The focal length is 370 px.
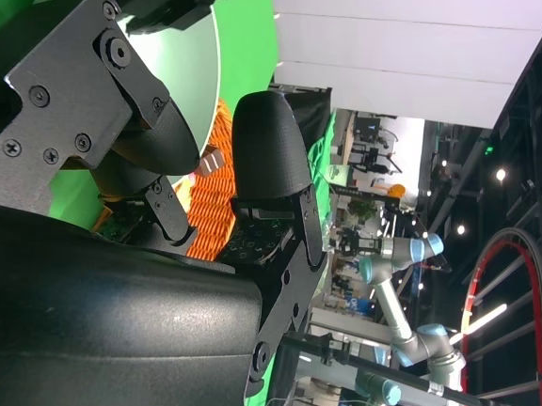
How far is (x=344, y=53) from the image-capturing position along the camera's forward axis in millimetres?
2579

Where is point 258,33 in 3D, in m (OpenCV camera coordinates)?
(-0.026, -0.350, 0.747)

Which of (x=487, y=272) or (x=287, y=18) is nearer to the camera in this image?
(x=287, y=18)

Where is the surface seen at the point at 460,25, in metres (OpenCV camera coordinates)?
(1.174, -1.100, 2.249)

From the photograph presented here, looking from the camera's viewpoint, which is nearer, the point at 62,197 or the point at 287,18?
the point at 62,197

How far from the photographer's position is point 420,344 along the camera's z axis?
1617 mm

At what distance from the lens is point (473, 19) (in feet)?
7.22

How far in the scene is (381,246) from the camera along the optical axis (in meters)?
1.25

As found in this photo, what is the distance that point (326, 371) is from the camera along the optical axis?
160.7cm

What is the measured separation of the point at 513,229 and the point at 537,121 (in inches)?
54.08

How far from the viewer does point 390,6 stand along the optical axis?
7.435ft

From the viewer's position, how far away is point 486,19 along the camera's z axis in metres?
2.18

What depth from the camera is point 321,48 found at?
2.60 meters

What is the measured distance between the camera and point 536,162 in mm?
4398

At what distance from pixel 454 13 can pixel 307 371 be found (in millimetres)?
2213

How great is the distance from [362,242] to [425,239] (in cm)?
21.2

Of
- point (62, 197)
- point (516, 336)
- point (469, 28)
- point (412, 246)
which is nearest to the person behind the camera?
point (62, 197)

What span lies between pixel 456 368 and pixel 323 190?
3.365 ft

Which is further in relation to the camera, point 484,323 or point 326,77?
point 484,323

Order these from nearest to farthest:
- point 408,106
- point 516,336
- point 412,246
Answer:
1. point 412,246
2. point 408,106
3. point 516,336

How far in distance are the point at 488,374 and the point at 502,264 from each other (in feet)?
4.87

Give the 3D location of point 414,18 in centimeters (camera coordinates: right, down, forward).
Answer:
(90.4, -116.7, 228.7)

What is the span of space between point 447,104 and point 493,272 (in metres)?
3.52
